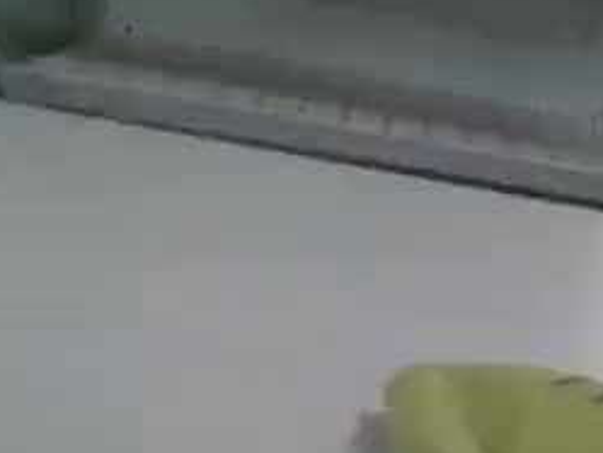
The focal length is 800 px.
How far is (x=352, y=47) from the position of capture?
135.8cm

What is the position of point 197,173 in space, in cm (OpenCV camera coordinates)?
(-6.3, -3.2, 52.8)

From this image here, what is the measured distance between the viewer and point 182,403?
0.269m

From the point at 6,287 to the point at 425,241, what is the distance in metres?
0.232

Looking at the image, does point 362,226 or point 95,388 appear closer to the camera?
point 95,388

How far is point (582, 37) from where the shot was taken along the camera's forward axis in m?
1.324

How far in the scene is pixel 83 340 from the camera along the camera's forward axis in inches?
11.86

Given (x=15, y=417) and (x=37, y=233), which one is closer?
(x=15, y=417)

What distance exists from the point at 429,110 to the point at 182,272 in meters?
0.908

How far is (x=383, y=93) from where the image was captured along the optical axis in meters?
1.282

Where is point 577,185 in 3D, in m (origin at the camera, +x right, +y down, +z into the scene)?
(0.369, -0.056, 1.040)

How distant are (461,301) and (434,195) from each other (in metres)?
0.191

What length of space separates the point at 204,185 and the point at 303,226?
0.261ft

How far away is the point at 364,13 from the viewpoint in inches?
52.71

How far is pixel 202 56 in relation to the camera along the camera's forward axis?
50.94 inches

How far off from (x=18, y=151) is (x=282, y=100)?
0.633 meters

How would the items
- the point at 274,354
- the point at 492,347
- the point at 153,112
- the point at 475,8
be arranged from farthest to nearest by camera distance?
the point at 475,8, the point at 153,112, the point at 492,347, the point at 274,354

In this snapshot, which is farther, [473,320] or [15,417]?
[473,320]

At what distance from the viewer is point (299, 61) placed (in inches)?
54.01

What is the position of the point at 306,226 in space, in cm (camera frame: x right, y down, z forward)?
(0.4, 0.1, 46.1)

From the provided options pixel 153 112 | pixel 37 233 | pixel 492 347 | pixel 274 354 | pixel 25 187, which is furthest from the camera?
pixel 153 112

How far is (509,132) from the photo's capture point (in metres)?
1.184

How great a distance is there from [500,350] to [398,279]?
0.079 meters
